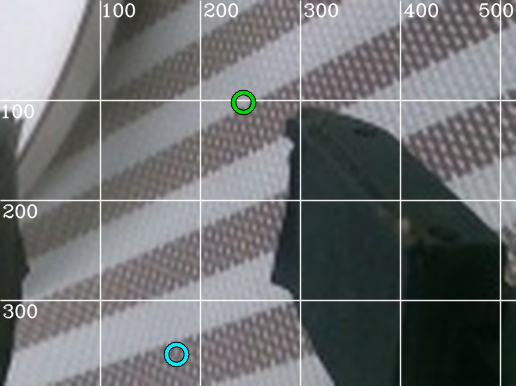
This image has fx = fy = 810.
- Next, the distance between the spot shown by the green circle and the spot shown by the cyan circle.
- Approx. 6.1 cm
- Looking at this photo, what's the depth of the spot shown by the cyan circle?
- Approx. 19.1 cm
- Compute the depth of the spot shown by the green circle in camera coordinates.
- Approx. 19.2 cm
